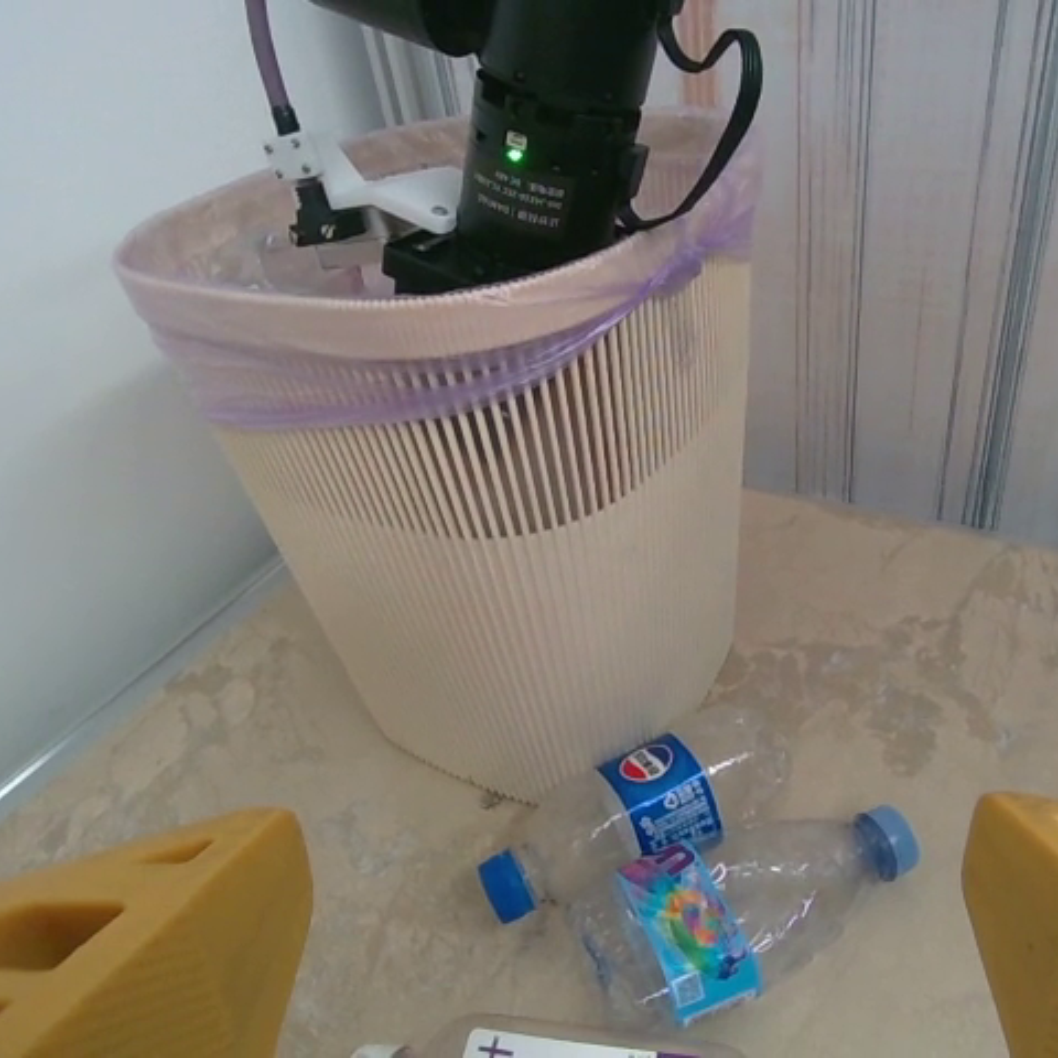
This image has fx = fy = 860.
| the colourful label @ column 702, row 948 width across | 0.036 m |
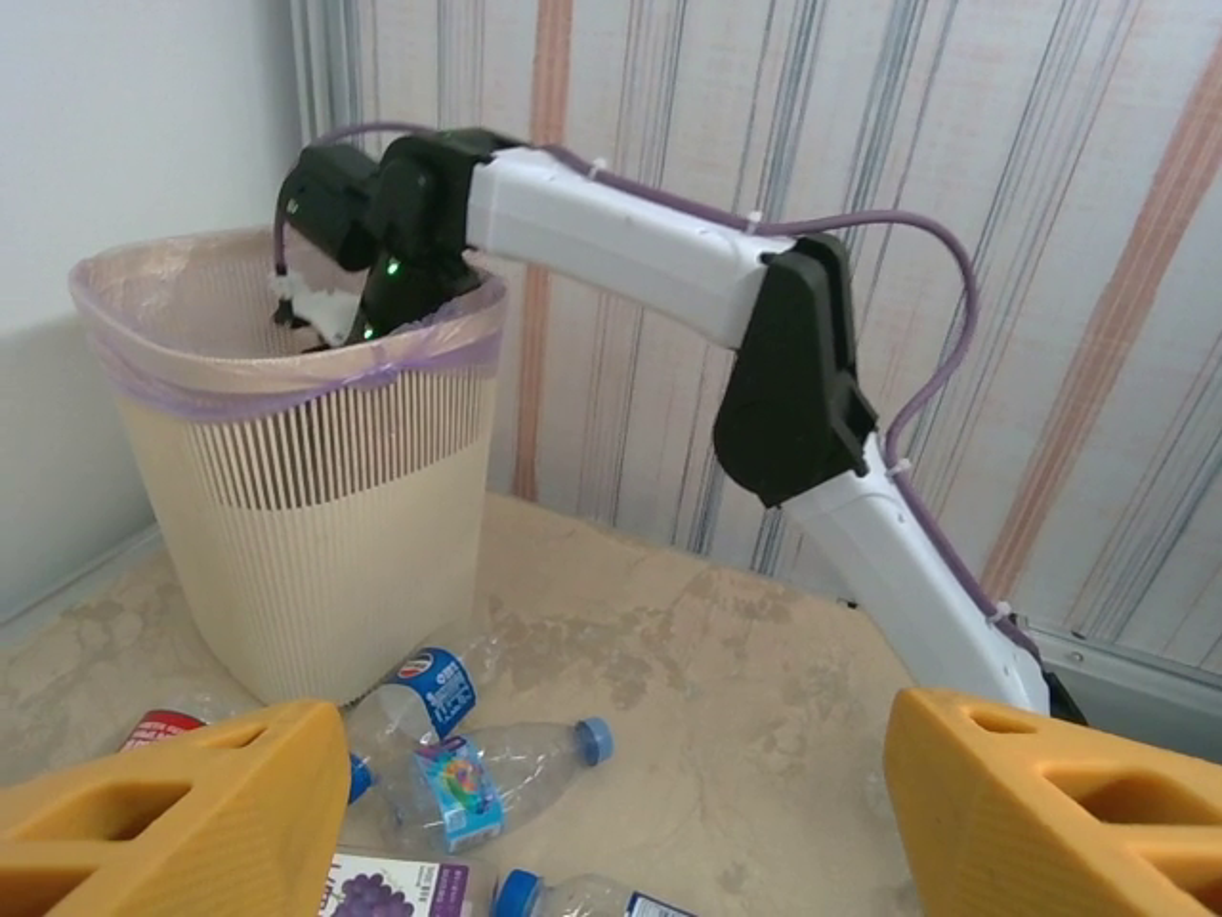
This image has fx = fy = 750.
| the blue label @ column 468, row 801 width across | 0.035 m |
